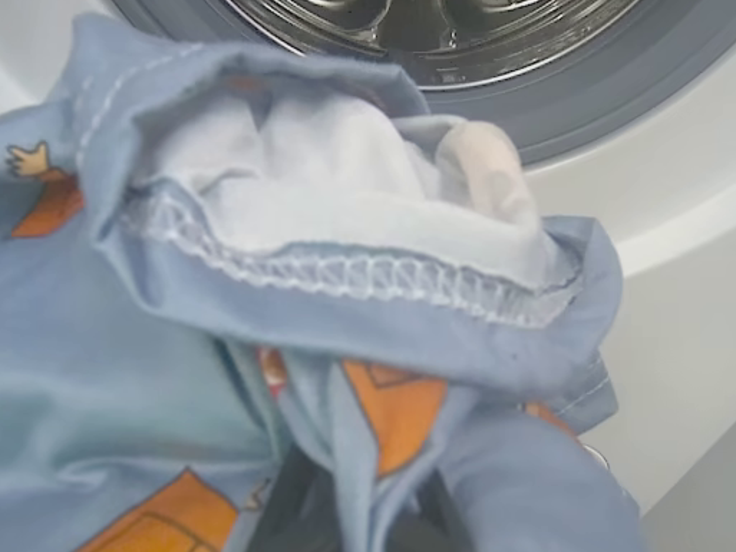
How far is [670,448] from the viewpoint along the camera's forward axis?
492mm

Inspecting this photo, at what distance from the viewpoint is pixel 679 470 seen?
51.1cm

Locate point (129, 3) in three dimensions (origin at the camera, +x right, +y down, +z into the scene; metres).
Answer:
(-0.107, -0.122, 0.320)

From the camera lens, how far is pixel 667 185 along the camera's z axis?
368 millimetres

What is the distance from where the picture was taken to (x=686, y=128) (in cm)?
35.0

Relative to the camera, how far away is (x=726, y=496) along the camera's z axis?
633 millimetres

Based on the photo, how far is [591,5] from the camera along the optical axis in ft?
1.137

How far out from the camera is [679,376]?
44.1cm

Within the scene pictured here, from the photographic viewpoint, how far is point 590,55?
344mm

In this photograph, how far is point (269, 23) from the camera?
37.8cm
